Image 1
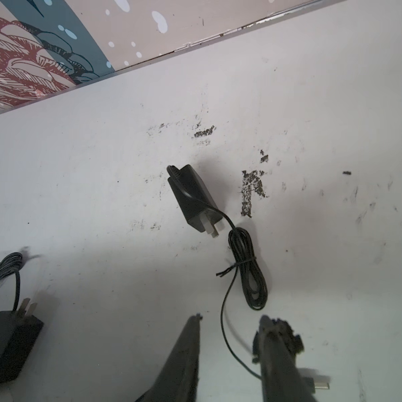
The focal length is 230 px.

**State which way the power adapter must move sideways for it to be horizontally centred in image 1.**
right

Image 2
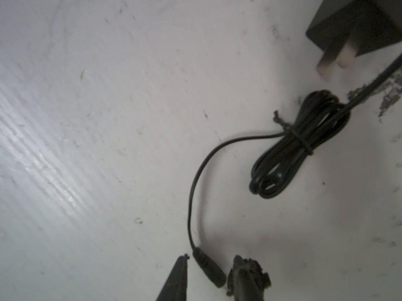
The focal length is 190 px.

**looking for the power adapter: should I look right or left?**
right

